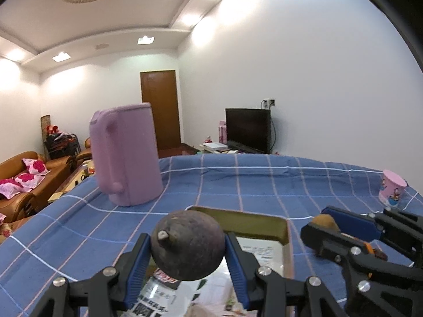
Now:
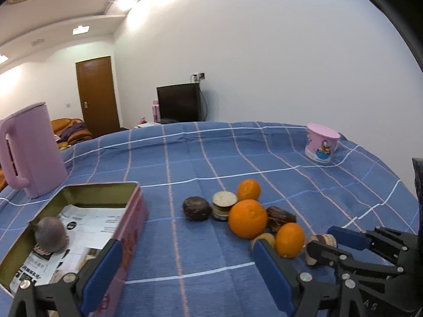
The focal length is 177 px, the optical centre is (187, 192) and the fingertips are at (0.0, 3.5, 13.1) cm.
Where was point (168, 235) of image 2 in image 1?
[307, 270]
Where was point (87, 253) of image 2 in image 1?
[231, 285]
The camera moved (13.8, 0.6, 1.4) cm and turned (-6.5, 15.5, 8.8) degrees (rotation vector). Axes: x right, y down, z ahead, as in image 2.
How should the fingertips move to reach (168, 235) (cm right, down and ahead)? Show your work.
Match in image 1: (307, 270)
Lens distortion: too large to triangulate
Estimated depth ≈ 21.0 cm
Right of the camera = (x - centre x) · depth / focal length = (168 - 187) · 21.0 / 177 = -2.3 cm
Down from the camera = (y - centre y) · depth / focal length = (235 - 192) · 21.0 / 177 = 5.1 cm
Offset = (right, down, depth) - fingertips = (-2.3, 5.1, 21.0) - (0.0, 3.5, 13.1) = (-2.3, 1.6, 7.9) cm
Between the fingers? no
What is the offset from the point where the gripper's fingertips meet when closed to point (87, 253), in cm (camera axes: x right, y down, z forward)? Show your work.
Match in image 1: (231, 285)
Lens distortion: too large to triangulate
Estimated depth ≈ 18.6 cm
Right of the camera ≈ -12.4 cm
Down from the camera ≈ 7.6 cm
Offset = (right, down, depth) - fingertips = (-12.4, 7.6, 18.6) - (0.0, 3.5, 13.1) = (-12.4, 4.1, 5.5) cm
Between the fingers? no
